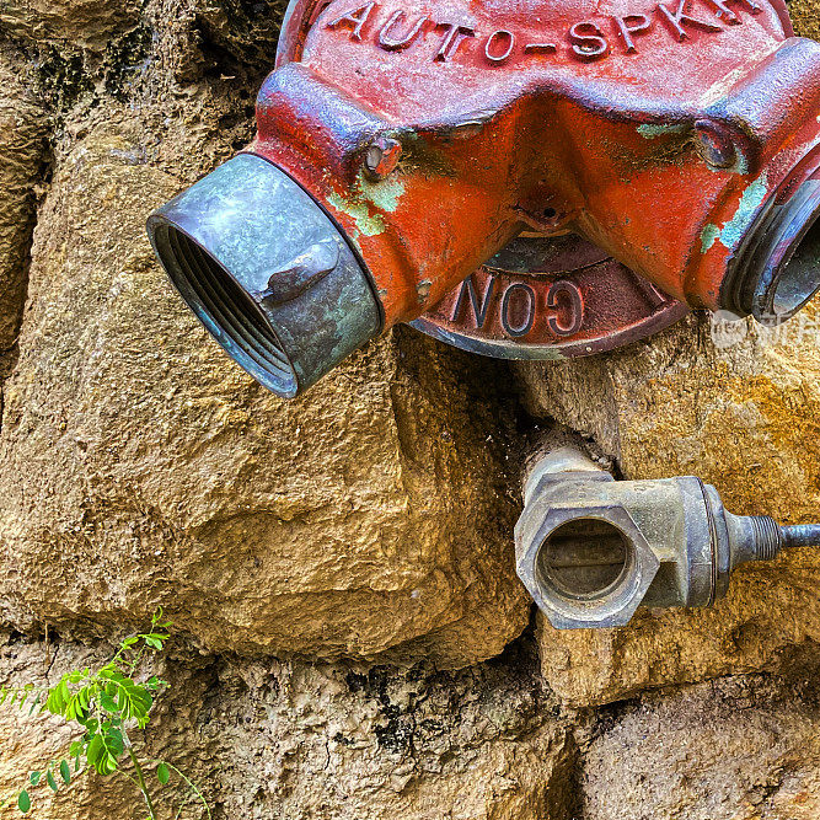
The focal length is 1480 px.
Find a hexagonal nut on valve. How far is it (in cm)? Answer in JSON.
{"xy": [583, 559], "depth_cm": 62.6}
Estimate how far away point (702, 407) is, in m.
0.682
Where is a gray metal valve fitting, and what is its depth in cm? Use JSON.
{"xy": [636, 542], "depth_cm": 58.4}
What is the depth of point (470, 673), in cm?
74.0
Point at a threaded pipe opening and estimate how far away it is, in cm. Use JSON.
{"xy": [225, 309], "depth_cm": 57.6}
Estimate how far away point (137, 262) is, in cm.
69.9
